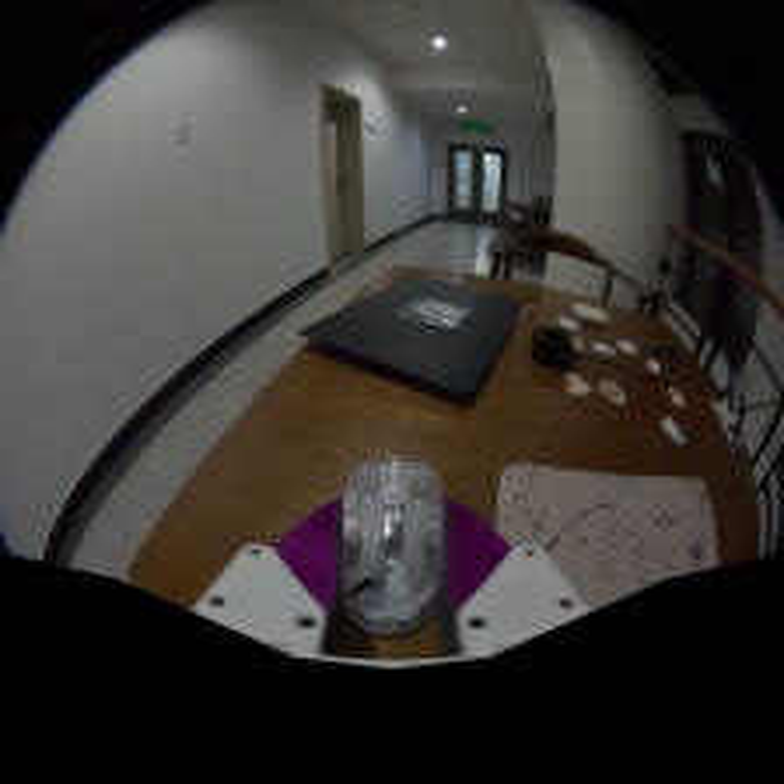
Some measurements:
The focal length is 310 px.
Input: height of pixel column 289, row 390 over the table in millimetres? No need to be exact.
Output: Its height is 0 mm.
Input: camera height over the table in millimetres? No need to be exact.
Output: The camera is at 196 mm.
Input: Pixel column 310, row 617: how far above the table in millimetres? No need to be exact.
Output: It's 108 mm up.
